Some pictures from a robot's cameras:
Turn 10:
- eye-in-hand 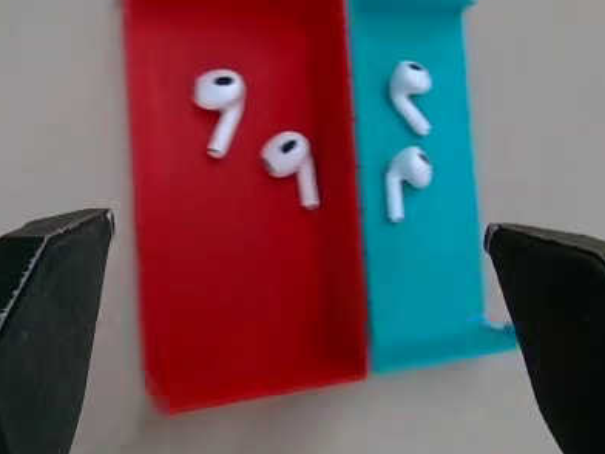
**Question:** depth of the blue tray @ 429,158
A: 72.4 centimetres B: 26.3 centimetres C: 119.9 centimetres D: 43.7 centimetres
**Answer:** B: 26.3 centimetres

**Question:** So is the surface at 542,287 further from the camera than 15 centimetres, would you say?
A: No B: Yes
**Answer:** A: No

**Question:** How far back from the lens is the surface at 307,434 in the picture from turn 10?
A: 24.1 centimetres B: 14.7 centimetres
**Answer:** A: 24.1 centimetres

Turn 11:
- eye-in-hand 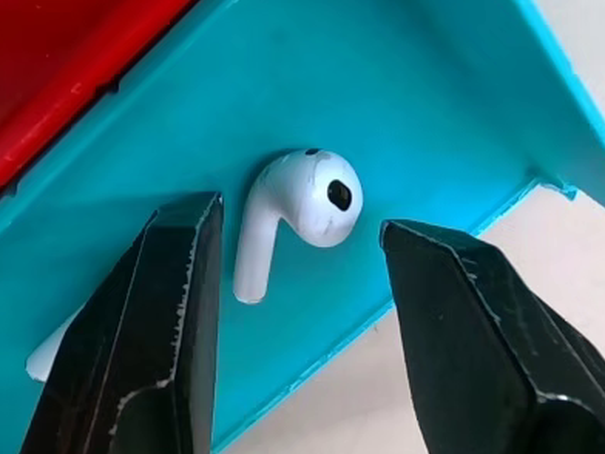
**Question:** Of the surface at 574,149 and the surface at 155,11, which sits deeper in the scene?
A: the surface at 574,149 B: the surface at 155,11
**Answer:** A: the surface at 574,149

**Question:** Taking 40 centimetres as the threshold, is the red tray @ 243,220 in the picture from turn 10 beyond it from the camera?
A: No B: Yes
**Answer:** A: No

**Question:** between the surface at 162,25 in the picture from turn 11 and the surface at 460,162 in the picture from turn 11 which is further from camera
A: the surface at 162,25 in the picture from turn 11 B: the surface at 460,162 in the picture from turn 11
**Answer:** B: the surface at 460,162 in the picture from turn 11

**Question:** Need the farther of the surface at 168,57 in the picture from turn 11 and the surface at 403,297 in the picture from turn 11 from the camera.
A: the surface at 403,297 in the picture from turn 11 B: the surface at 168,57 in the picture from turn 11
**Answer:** A: the surface at 403,297 in the picture from turn 11

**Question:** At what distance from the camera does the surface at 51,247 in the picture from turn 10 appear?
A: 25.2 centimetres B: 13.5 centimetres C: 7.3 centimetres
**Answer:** C: 7.3 centimetres

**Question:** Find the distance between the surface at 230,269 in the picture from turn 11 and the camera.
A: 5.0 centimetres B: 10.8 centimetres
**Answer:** B: 10.8 centimetres

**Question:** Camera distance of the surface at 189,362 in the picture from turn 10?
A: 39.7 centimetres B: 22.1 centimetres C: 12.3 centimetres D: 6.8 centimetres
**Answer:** B: 22.1 centimetres

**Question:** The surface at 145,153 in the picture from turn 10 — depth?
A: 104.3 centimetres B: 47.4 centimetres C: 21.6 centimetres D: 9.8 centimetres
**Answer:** C: 21.6 centimetres

